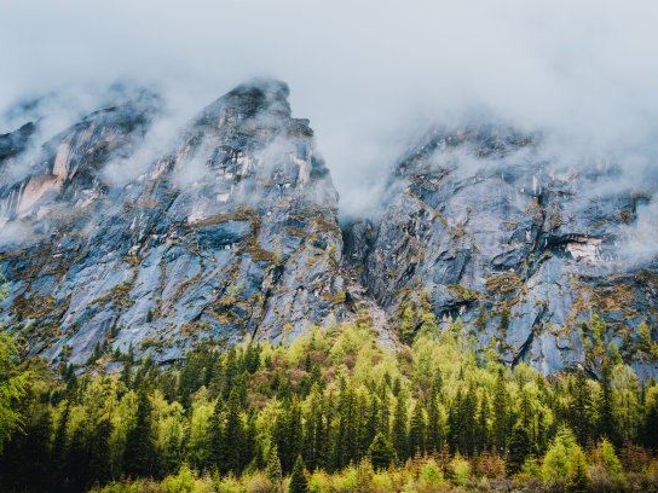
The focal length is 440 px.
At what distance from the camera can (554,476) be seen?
41.9 meters

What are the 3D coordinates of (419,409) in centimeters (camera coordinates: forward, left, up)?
(7862, -1634, -2949)

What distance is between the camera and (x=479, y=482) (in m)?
45.8

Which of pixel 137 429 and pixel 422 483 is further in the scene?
pixel 137 429

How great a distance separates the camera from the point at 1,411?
48.2 feet

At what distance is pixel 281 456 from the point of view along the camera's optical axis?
66.7 m

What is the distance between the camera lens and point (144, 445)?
6332cm

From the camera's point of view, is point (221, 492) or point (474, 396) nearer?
point (221, 492)

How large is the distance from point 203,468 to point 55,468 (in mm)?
19379

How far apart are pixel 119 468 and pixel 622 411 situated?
261 ft

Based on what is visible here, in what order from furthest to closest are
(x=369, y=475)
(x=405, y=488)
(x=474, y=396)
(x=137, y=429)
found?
(x=474, y=396), (x=137, y=429), (x=369, y=475), (x=405, y=488)

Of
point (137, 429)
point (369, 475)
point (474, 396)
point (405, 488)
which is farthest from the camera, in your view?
point (474, 396)

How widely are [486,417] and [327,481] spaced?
3305 cm

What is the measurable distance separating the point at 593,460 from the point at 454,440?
2950 cm

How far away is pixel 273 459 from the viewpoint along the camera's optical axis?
176ft

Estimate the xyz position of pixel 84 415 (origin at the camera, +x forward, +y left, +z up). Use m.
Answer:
(66.74, 36.46, -25.30)

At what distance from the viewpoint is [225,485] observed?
50.9 meters

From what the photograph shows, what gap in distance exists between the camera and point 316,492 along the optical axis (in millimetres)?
53218

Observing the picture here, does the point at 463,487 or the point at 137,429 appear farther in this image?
the point at 137,429

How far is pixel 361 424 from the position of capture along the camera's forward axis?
73617 mm

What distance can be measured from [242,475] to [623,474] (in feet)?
151

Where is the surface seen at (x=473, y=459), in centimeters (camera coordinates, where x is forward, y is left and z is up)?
(5504, -1840, -2718)

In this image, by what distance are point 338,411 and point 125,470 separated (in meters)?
34.3
